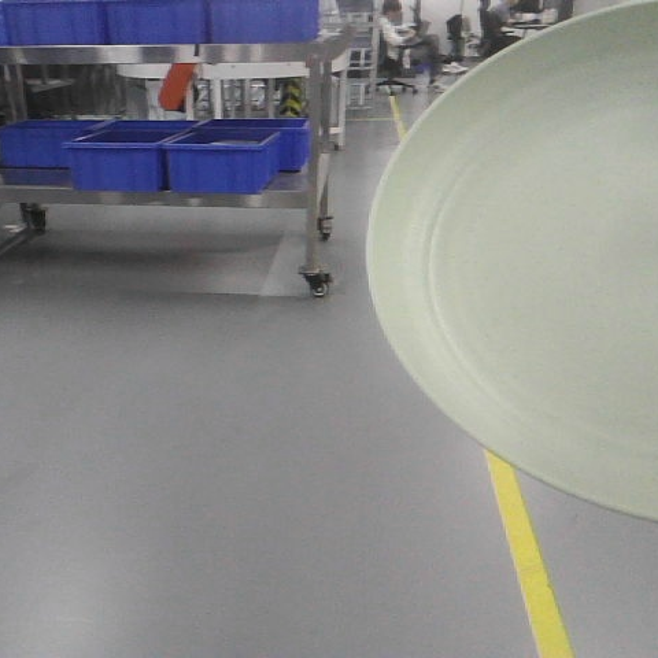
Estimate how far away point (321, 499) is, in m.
1.484
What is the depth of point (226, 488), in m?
1.533
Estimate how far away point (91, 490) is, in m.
1.547
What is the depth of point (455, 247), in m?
0.294
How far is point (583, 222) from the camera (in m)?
0.277
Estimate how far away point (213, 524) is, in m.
1.440
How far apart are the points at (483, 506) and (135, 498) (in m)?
0.768
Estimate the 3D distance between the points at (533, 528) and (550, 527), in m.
0.036
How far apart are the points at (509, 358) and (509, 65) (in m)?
0.140
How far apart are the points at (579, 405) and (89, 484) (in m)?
1.450
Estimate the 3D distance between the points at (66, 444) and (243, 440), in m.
0.451
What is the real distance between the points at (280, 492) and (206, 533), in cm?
20.5
